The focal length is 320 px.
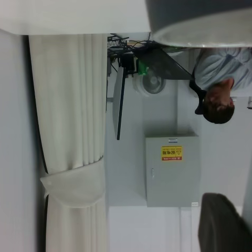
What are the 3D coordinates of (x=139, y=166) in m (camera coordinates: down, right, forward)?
(0.400, 0.138, 3.184)

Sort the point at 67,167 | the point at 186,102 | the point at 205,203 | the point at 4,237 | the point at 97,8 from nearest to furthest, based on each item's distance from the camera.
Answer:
the point at 205,203
the point at 97,8
the point at 4,237
the point at 67,167
the point at 186,102

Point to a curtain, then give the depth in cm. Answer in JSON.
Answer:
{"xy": [73, 131], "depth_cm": 75.9}

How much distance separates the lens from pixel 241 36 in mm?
117

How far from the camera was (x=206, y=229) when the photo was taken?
11.8 cm

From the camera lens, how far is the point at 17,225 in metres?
0.670

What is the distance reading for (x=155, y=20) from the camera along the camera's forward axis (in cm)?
8.2

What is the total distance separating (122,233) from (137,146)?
0.963 meters

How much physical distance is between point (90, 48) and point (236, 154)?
8.802ft

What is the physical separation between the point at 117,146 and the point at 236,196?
1269 mm

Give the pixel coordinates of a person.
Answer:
(228, 78)

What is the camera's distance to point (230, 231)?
0.096 meters

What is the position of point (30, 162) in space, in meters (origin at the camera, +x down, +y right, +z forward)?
(0.086, -0.226, 0.748)

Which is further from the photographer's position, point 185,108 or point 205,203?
point 185,108

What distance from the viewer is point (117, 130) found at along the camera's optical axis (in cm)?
156.3

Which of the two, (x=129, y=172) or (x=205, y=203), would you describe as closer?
(x=205, y=203)

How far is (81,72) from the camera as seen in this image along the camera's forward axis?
2.408 ft

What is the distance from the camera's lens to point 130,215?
10.839 feet

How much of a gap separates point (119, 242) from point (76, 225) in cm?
275.0
